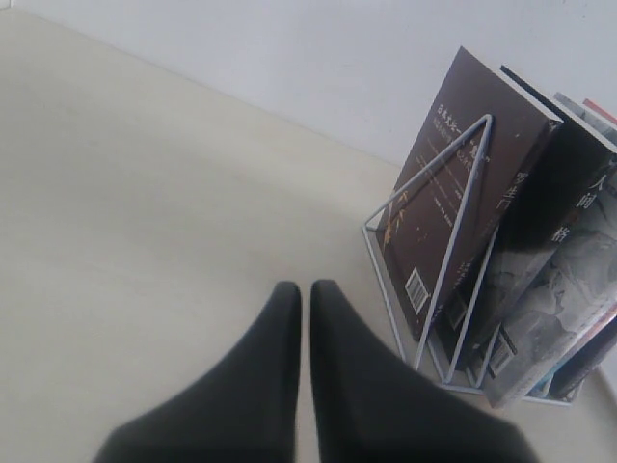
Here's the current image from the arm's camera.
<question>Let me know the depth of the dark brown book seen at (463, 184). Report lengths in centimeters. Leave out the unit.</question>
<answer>37.7</answer>
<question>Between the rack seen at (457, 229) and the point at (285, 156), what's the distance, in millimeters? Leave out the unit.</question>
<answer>285</answer>
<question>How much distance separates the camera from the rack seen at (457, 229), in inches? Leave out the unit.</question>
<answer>14.6</answer>
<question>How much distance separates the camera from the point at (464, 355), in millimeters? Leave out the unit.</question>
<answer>392</answer>
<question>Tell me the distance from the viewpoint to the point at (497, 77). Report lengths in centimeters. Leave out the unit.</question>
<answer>36.1</answer>
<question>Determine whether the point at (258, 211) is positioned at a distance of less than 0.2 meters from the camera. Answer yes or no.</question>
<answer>no</answer>
